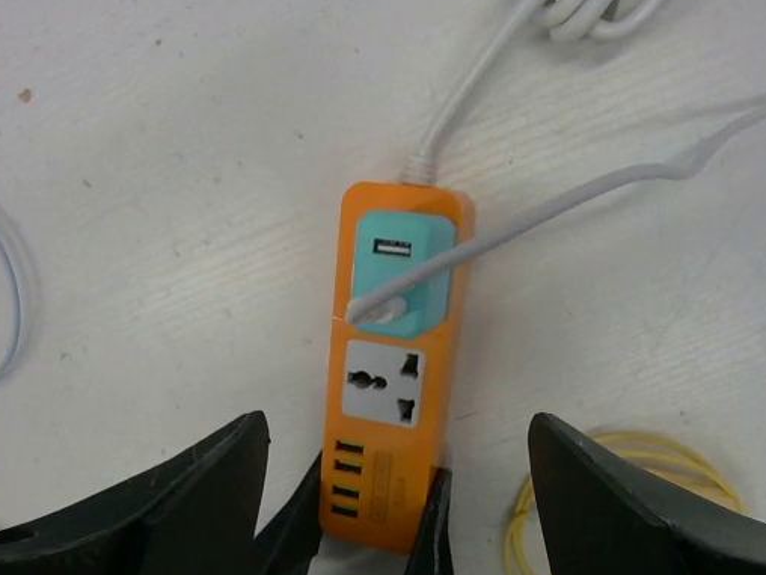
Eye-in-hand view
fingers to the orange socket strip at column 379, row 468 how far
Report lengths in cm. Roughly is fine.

11 centimeters

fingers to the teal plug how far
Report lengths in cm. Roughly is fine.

8 centimeters

